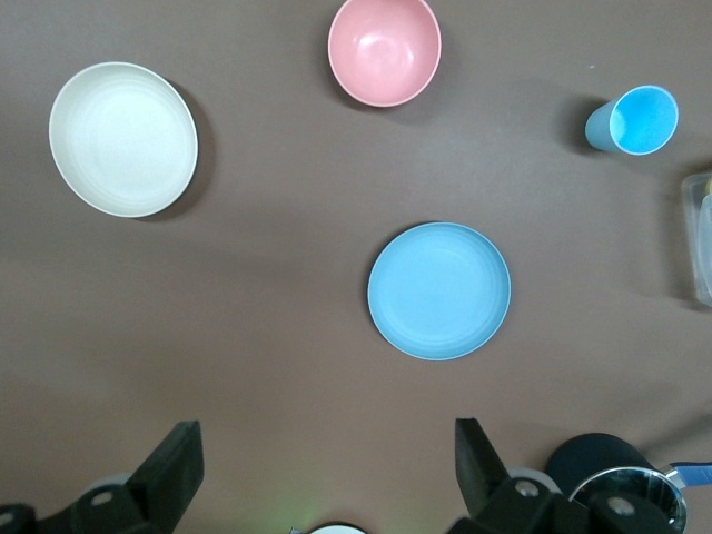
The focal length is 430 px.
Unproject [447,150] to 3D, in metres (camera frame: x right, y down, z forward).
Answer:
(0.121, -0.161, 0.585)

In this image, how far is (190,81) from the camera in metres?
0.57

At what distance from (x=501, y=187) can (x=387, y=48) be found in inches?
9.32

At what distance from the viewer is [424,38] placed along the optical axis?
52.4 centimetres

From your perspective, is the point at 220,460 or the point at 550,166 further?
the point at 220,460

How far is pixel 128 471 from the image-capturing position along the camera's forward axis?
2.315 feet

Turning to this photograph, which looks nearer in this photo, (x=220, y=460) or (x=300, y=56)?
(x=300, y=56)

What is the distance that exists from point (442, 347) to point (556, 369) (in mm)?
180

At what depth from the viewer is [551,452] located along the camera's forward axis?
0.68 m

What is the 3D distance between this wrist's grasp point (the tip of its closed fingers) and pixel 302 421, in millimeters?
549

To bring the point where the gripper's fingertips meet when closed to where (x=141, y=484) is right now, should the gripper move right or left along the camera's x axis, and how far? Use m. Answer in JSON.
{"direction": "left", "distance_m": 0.047}

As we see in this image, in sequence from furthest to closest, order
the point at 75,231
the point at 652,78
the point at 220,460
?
the point at 220,460 → the point at 75,231 → the point at 652,78

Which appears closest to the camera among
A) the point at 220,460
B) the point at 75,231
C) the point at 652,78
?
the point at 652,78

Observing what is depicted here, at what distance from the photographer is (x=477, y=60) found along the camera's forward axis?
0.56 m

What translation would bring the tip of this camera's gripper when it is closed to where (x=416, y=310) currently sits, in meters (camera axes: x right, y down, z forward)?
(0.095, 0.002, 0.466)

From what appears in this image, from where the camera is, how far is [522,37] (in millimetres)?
552

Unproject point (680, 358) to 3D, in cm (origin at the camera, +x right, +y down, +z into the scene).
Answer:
(48.1, 13.5, 63.8)

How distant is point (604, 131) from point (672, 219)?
0.603ft

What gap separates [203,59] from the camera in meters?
0.57

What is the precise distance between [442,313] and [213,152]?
39.6cm

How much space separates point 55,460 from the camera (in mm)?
705

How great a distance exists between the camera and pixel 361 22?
52.2 cm

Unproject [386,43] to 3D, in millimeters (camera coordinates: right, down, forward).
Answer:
(35, -284, 541)

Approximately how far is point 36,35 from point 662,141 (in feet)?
2.63

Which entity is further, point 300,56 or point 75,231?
point 75,231

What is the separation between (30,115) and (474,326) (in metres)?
0.69

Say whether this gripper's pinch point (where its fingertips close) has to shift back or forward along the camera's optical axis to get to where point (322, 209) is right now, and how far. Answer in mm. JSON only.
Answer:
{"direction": "forward", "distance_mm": 442}
